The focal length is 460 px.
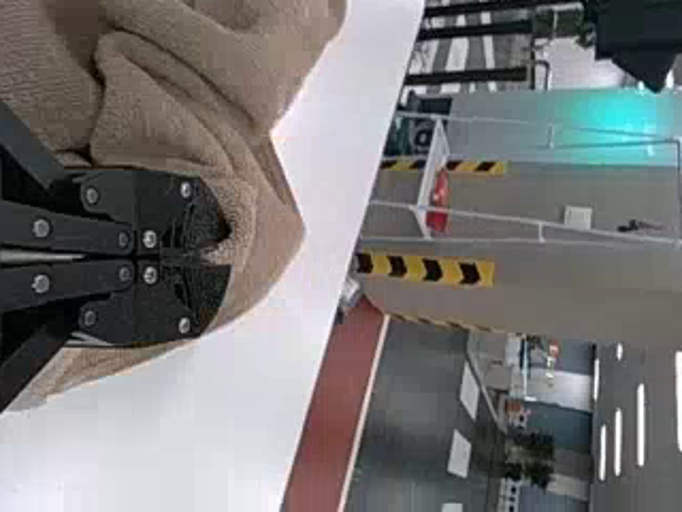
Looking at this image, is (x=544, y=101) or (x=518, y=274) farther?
(x=544, y=101)

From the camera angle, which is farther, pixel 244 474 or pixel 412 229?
pixel 412 229

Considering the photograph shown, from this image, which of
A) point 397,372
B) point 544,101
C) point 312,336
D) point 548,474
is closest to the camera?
point 312,336

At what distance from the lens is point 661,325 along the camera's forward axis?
2.13 metres

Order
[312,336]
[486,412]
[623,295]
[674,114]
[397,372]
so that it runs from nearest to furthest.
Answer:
[312,336] → [623,295] → [674,114] → [397,372] → [486,412]

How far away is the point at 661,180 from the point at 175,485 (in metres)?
2.44

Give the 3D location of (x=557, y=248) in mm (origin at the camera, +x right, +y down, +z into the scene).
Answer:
(1039, -35, 2127)

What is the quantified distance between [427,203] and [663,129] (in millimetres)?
1332

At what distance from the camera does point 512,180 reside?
237.4 centimetres

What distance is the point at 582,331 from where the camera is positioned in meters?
2.46

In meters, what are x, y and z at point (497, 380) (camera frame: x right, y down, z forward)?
(2.739, 2.180, 7.846)

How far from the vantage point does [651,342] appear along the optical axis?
2.34 metres

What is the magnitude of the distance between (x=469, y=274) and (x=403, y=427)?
2.03m

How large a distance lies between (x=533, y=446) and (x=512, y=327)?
978.9 cm

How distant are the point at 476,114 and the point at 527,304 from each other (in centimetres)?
118.4

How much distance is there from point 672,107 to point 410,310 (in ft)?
6.01

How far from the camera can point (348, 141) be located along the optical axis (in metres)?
0.62

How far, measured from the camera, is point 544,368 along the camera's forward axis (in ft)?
36.75

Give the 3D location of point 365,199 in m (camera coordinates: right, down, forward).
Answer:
(0.038, -0.084, 0.686)

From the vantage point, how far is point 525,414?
1109.7cm

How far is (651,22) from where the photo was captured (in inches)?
67.52

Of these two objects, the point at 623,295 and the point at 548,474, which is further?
the point at 548,474

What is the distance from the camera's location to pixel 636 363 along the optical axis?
756.6 cm
